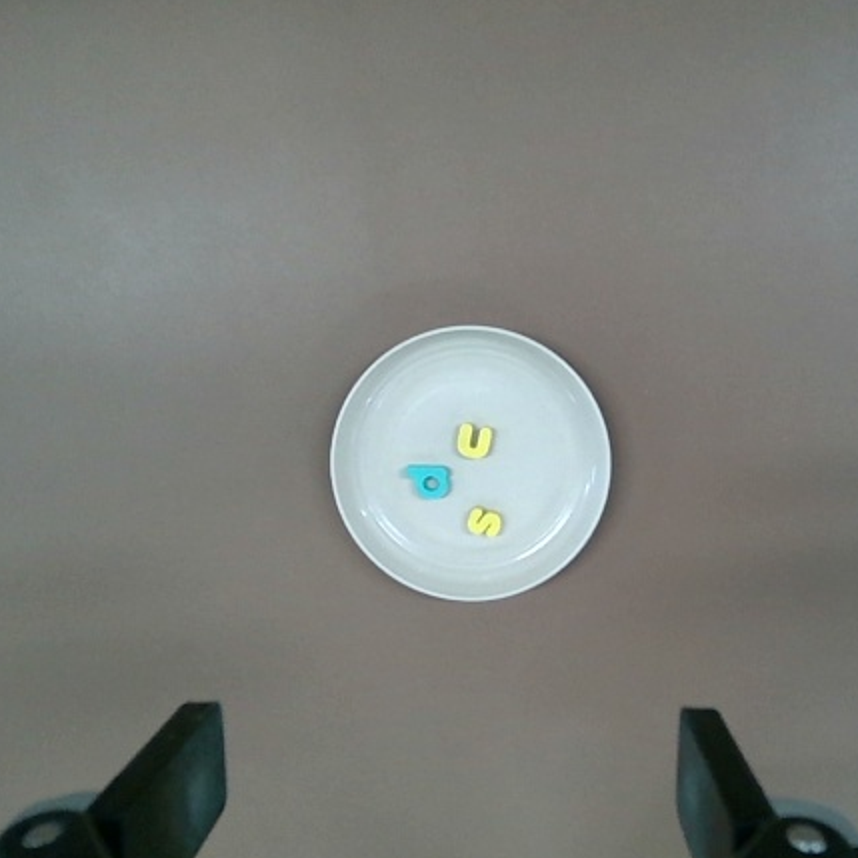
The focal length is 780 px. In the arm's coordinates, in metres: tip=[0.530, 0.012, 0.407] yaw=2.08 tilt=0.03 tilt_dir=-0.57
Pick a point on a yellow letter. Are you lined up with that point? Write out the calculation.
Yellow letter: at (475, 449)
Spot straight below the gripper: (505, 451)
Error right in the picture ≈ -0.021 m
Error up in the picture ≈ 0.003 m
Picture right, in the arm's axes = (cos(yaw), sin(yaw)) = (cos(2.08), sin(2.08)) = (-0.487, 0.873)
Picture up, in the arm's axes = (-sin(yaw), cos(yaw)) = (-0.873, -0.487)
Move = error right × picture right + error up × picture up = -0.021 × (-0.487, 0.873) + 0.003 × (-0.873, -0.487) = (0.008, -0.020) m
New position = tip + move = (0.530, 0.012) + (0.008, -0.020) = (0.538, -0.008) m
Distance to move = √(0.008² + (-0.020)²) = 0.022 m
Lined up (within 0.02 m)? 0.022 ≥ 0.02, so no
